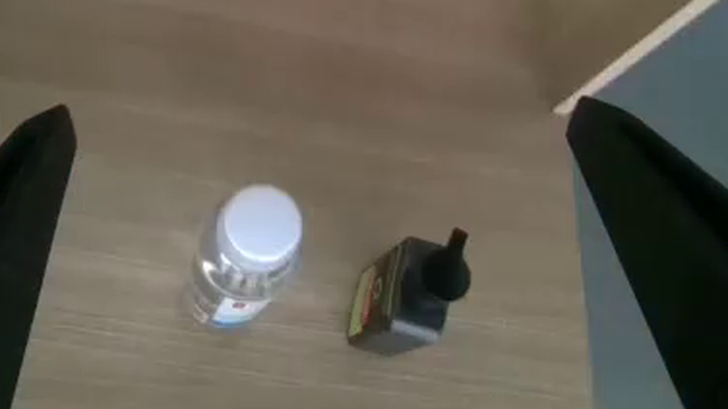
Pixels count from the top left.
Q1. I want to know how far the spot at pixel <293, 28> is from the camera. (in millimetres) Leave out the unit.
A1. 567

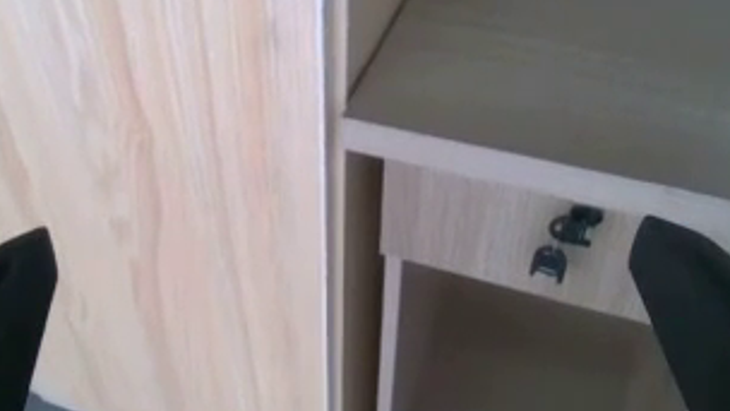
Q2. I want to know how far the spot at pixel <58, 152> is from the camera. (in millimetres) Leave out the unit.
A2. 664

